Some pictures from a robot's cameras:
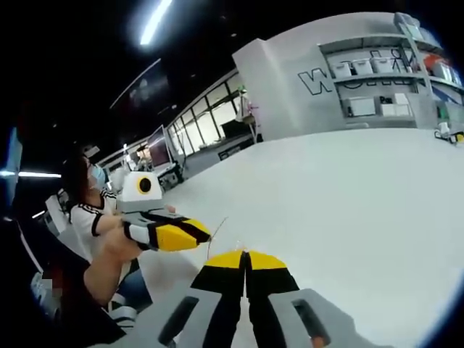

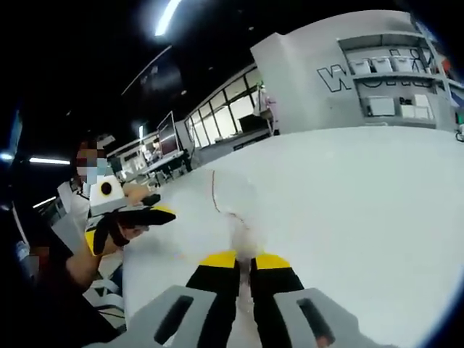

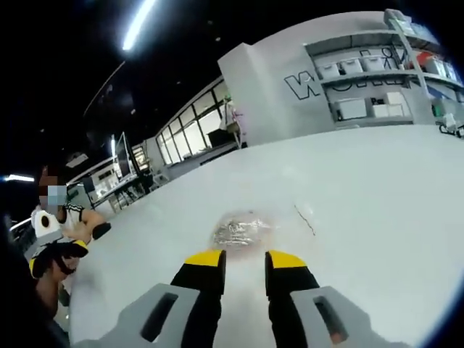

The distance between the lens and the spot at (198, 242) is 8.0 inches.
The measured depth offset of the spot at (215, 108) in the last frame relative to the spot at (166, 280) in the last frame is 140.7 inches.
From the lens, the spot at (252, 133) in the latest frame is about 107.0 inches away.
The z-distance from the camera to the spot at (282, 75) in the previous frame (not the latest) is 84.8 inches.
